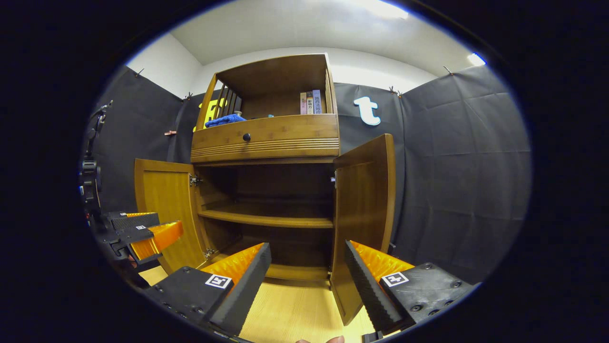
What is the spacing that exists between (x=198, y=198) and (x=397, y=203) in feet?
3.992

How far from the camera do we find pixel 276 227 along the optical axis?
77.2 cm

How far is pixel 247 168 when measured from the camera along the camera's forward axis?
2.684ft

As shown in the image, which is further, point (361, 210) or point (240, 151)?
point (240, 151)

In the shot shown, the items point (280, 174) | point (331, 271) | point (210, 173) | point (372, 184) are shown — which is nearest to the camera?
point (372, 184)

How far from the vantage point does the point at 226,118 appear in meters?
0.471

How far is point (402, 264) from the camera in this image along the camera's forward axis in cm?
7.6

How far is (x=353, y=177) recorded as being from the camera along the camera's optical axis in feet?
0.873

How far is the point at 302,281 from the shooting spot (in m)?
0.497

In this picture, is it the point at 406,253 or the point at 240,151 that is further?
the point at 406,253

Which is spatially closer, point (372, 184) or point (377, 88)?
point (372, 184)

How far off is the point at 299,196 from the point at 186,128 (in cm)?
104.6

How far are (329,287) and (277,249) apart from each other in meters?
0.342

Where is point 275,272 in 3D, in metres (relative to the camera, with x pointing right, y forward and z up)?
(-0.115, 0.469, -0.428)

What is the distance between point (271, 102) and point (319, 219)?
0.776 m

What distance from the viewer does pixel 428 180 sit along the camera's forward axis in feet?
2.603

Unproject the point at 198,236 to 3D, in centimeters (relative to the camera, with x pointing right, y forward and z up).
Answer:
(-41.1, 43.0, -26.6)

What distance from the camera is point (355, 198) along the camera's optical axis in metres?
0.258

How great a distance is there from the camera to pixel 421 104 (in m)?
0.787

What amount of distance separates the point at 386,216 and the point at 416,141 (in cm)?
109.7

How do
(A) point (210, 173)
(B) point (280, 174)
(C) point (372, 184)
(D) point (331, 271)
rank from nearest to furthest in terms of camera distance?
(C) point (372, 184) → (D) point (331, 271) → (A) point (210, 173) → (B) point (280, 174)

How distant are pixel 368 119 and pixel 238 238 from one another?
122.3 cm

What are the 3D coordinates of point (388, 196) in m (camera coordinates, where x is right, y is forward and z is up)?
(0.091, 0.147, -0.027)
